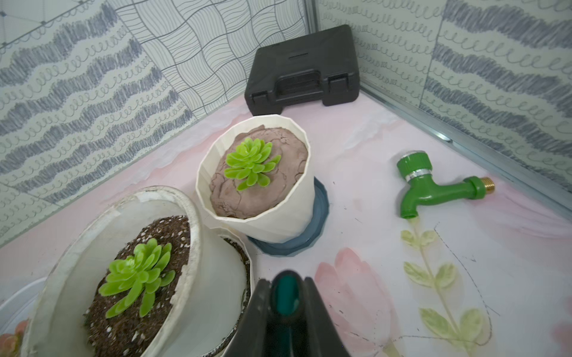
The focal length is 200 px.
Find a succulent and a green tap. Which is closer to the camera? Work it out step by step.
Succulent: pixel (245, 160), depth ≈ 21.9 cm
Green tap: pixel (426, 194), depth ≈ 25.5 cm
Depths: 21.9 < 25.5
Answer: succulent
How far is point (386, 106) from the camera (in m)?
0.385
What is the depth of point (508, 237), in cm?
22.7
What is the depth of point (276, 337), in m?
0.062
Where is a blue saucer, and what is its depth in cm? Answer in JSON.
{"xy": [289, 248], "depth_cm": 28.1}
